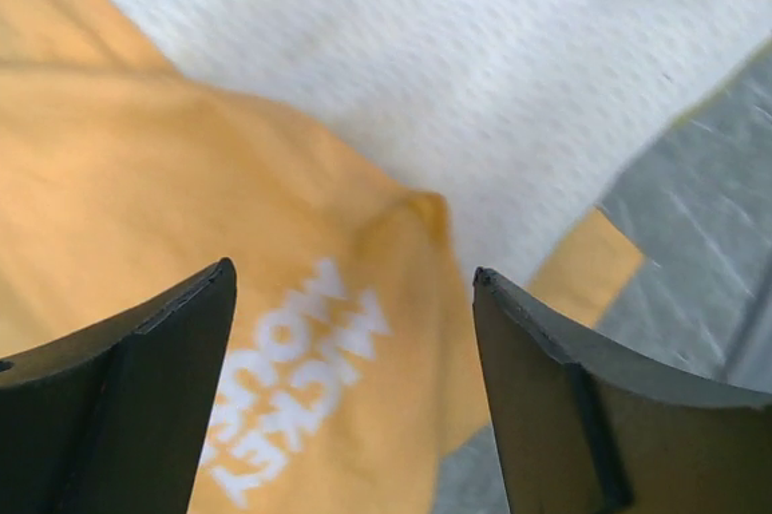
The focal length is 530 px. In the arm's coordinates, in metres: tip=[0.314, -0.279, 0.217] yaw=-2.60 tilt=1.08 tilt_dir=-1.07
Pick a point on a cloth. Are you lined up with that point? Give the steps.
Cloth: pixel (499, 43)
Where the gripper would land, going straight down: (347, 293)
Gap right in the image ≈ 0.088 m
Gap up in the image ≈ 0.150 m
Image right, in the arm's axes = (cos(yaw), sin(yaw)) = (cos(-2.60), sin(-2.60)) = (-0.857, -0.516)
Image up, in the arm's axes = (-sin(yaw), cos(yaw)) = (0.516, -0.857)
Move = gap right * image right + gap up * image up = 0.088 * (-0.857, -0.516) + 0.150 * (0.516, -0.857) = (0.002, -0.174) m
New position = tip + move = (0.314, -0.279) + (0.002, -0.174) = (0.316, -0.453) m
Length of the move = sqrt(0.002^2 + (-0.174)^2) = 0.174 m
Lined up (within 0.02 m)? 0.174 >= 0.02, so no
